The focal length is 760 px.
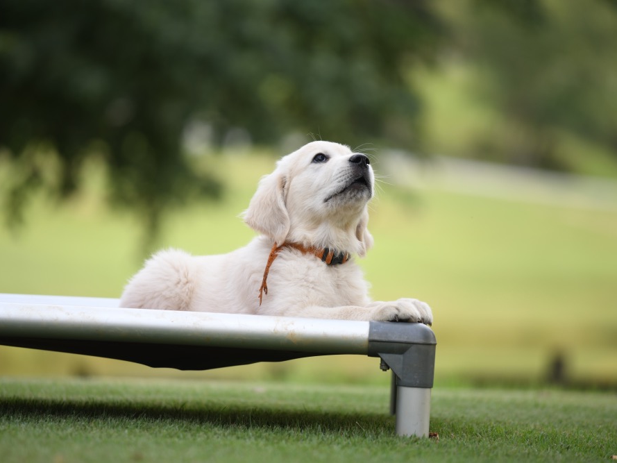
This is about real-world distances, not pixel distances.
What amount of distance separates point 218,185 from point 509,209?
1998cm

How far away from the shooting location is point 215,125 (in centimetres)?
1004

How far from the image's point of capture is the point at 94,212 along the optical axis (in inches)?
915

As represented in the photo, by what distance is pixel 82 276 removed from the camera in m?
18.2

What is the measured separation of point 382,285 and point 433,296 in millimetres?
1375

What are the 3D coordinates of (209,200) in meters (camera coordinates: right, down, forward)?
(-1.39, -0.44, 10.66)

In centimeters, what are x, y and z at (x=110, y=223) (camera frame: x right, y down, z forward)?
(-613, -24, 2348)

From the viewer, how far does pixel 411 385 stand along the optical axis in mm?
3583

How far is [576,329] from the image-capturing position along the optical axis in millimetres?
19063

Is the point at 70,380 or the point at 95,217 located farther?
the point at 95,217

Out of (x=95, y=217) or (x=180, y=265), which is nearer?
(x=180, y=265)

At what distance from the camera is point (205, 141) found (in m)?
11.0

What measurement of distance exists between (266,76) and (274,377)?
12.9ft

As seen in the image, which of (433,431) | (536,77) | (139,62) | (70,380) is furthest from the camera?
(536,77)

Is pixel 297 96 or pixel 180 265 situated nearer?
pixel 180 265

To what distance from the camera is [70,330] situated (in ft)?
11.9

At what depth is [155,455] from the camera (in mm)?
3017

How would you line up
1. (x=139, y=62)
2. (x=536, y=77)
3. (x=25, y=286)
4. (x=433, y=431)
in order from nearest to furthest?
(x=433, y=431) → (x=139, y=62) → (x=25, y=286) → (x=536, y=77)

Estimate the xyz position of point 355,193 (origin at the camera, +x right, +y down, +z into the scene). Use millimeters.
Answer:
(260, -210, 4183)

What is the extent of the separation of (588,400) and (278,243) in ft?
11.2

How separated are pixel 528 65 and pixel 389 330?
24943mm

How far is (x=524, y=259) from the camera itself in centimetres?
2414

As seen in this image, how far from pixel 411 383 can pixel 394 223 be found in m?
22.7
